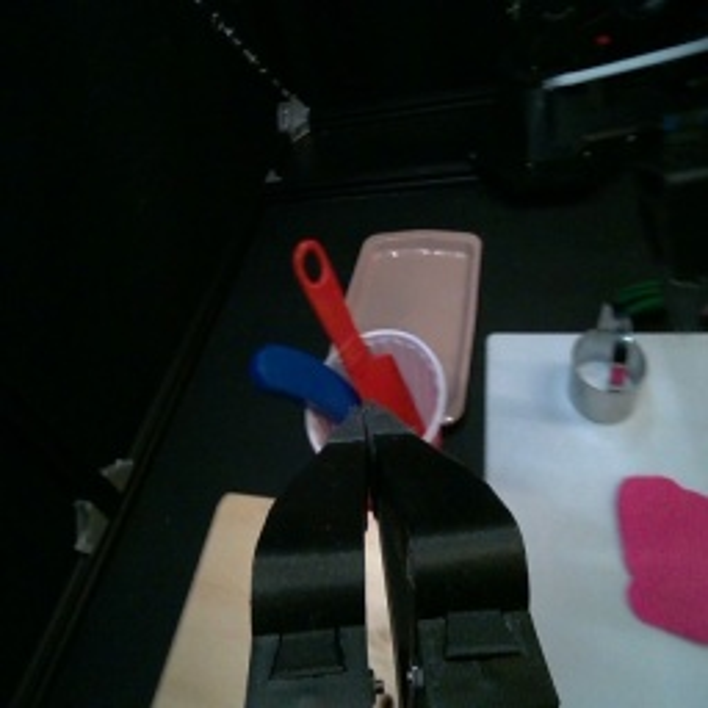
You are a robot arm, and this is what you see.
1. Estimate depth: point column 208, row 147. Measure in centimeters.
57.3 centimeters.
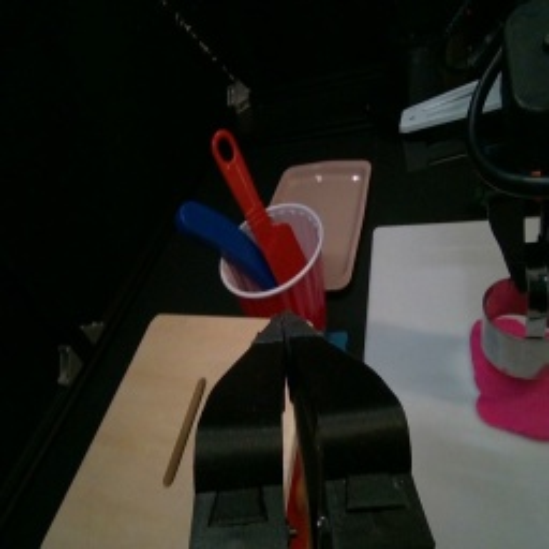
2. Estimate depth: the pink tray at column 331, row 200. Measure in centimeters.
50.9 centimeters.
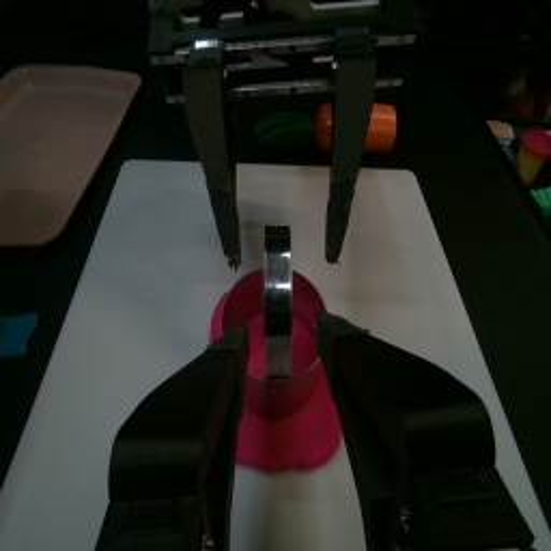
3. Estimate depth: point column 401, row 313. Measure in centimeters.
22.9 centimeters.
